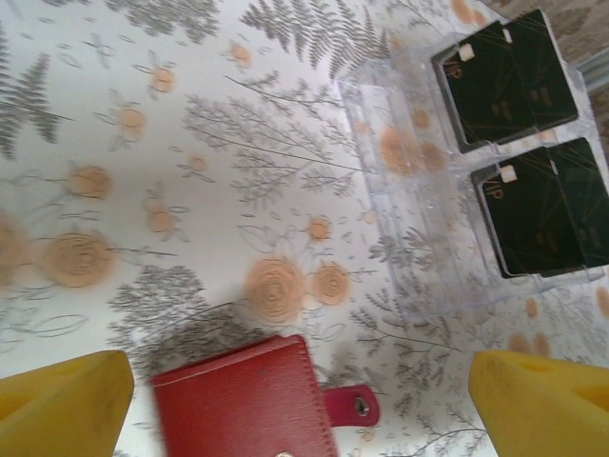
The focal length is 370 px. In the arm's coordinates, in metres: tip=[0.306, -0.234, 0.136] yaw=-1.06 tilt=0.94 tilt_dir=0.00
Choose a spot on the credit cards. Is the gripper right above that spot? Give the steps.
Credit cards: pixel (499, 87)
Going straight down, the gripper lands at: (196, 361)
Offset right in the picture: about 0.187 m
Offset up in the picture: about 0.189 m
Picture right, in the arm's axes = (cos(yaw), sin(yaw)) = (cos(-1.06), sin(-1.06)) = (0.489, -0.872)
Picture up, in the arm's axes = (-sin(yaw), cos(yaw)) = (0.872, 0.489)
Move = offset right * picture right + offset up * picture up = 0.187 * (0.489, -0.872) + 0.189 * (0.872, 0.489) = (0.256, -0.071) m
New position = tip + move = (0.306, -0.234) + (0.256, -0.071) = (0.562, -0.305) m
Length of the move = sqrt(0.256^2 + (-0.071)^2) = 0.266 m
Lined up (within 0.02 m)? 0.266 >= 0.02, so no
